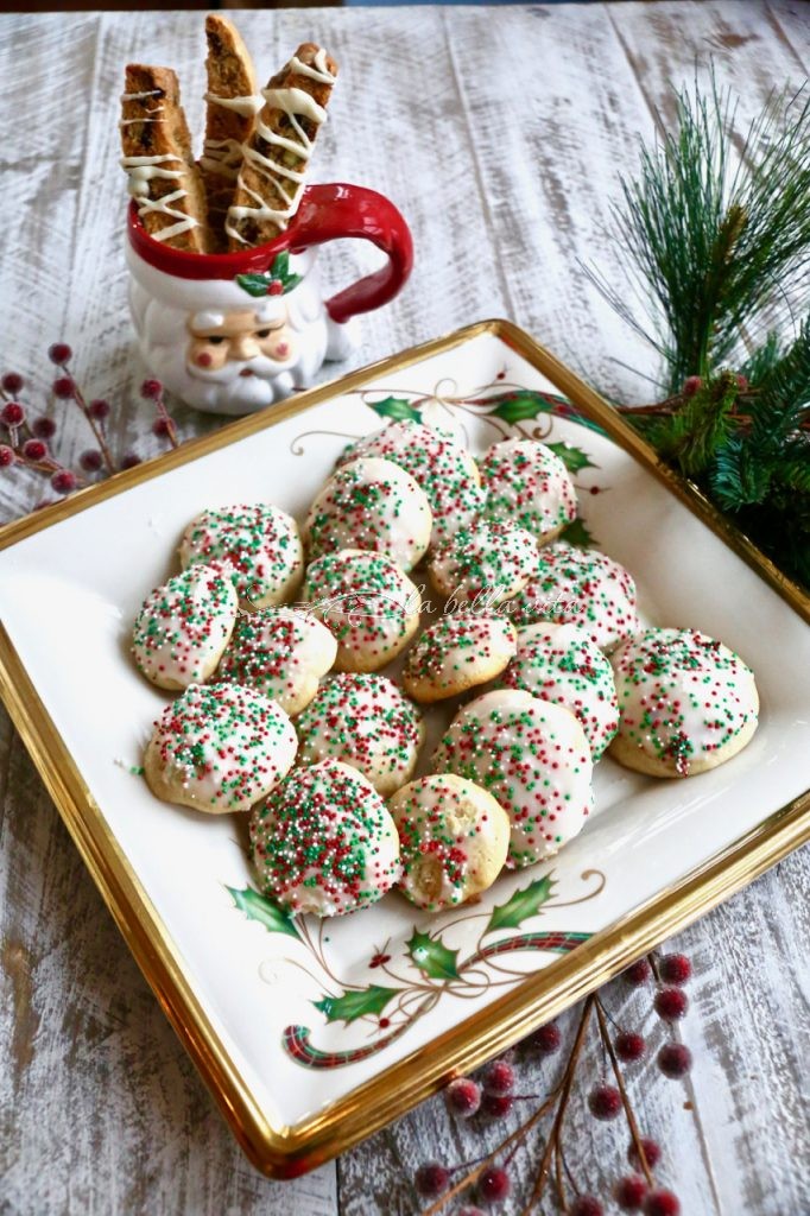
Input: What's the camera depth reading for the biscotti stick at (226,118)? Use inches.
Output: It's 28.8 inches away.
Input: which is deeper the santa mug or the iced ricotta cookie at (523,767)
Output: The santa mug is deeper.
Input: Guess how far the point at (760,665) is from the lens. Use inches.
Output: Maybe 26.6 inches.
